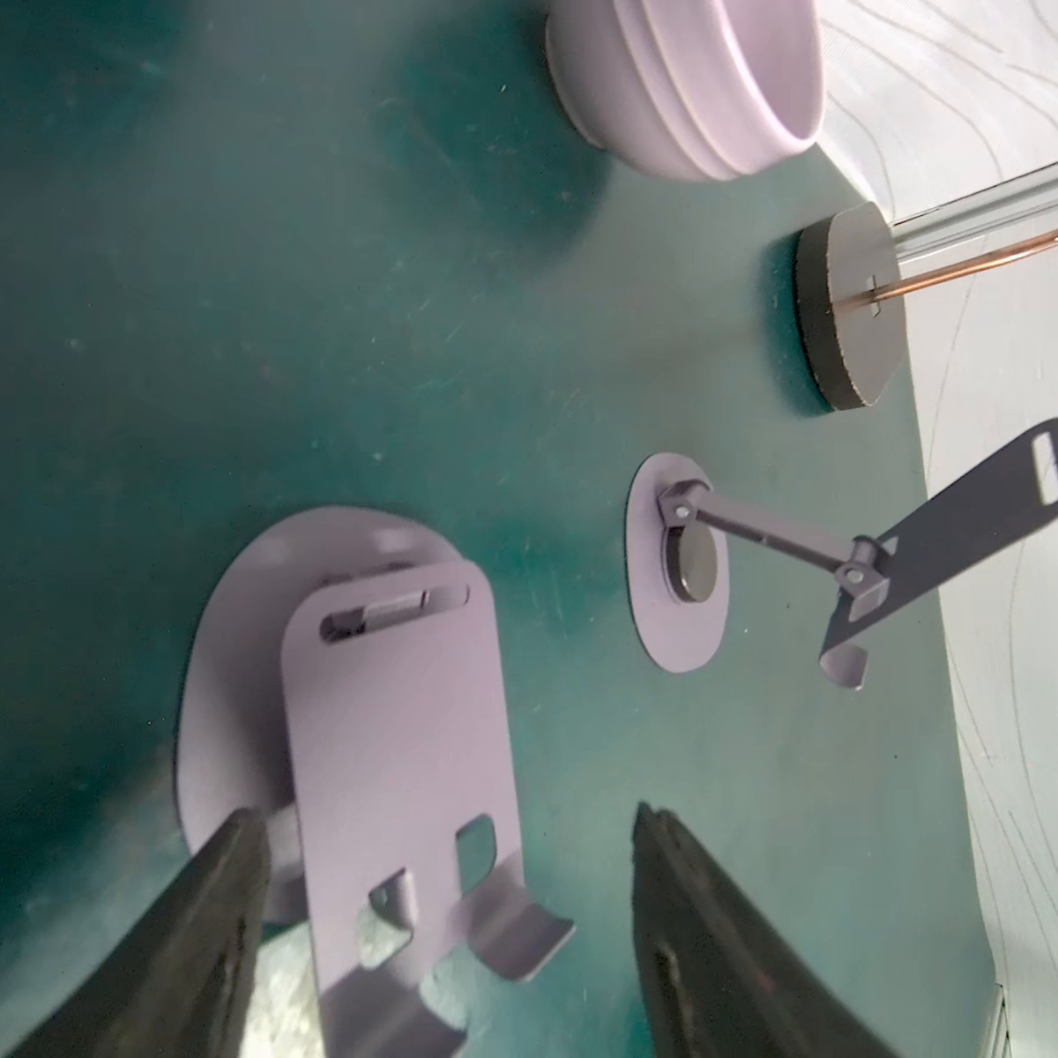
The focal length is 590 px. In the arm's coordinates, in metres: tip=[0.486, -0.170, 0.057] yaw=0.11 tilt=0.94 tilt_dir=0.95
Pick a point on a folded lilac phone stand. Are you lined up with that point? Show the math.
Folded lilac phone stand: pixel (398, 732)
Where the gripper would land if lowered straight down: (362, 808)
Gap right in the image: about 0.009 m
Gap up in the image: about 0.013 m
Image right, in the arm's axes = (cos(yaw), sin(yaw)) = (cos(0.11), sin(0.11)) = (0.994, 0.110)
Image up, in the arm's axes = (-sin(yaw), cos(yaw)) = (-0.110, 0.994)
Move = gap right * image right + gap up * image up = 0.009 * (0.994, 0.110) + 0.013 * (-0.110, 0.994) = (0.008, 0.014) m
New position = tip + move = (0.486, -0.170) + (0.008, 0.014) = (0.494, -0.156) m
Length of the move = sqrt(0.008^2 + 0.014^2) = 0.016 m
Lined up (within 0.02 m)? 0.016 < 0.02, so yes
